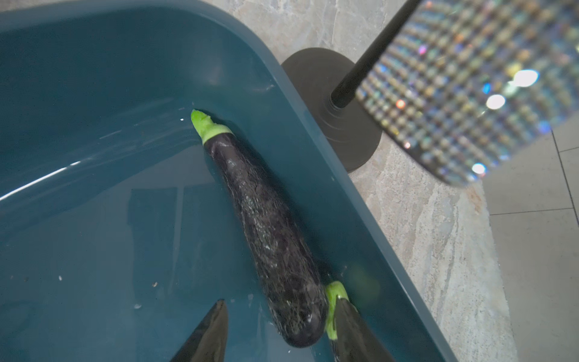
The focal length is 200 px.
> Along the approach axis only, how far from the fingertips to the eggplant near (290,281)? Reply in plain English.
For the fingertips to be even with the eggplant near (290,281), the arm must advance 0.7 inches.
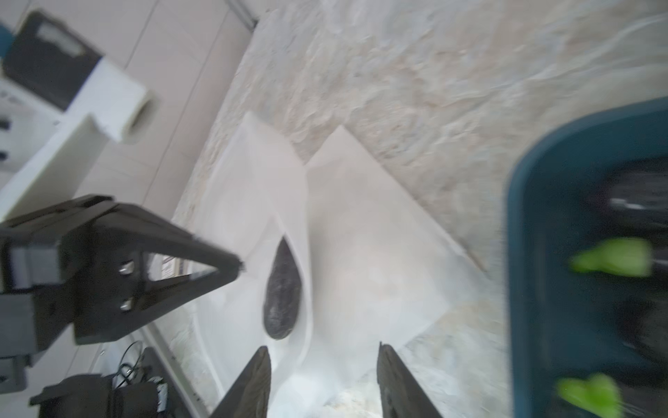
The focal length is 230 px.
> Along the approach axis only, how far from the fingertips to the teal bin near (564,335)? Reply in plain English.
For the fingertips to be even with the teal bin near (564,335), the arm must advance 2.3 inches.
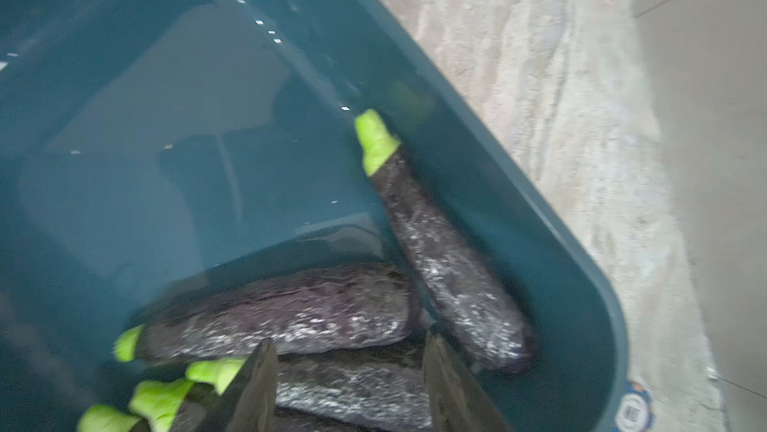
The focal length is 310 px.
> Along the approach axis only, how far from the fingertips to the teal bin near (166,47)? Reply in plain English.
For the fingertips to be even with the teal bin near (166,47), the arm must advance 5.2 inches.
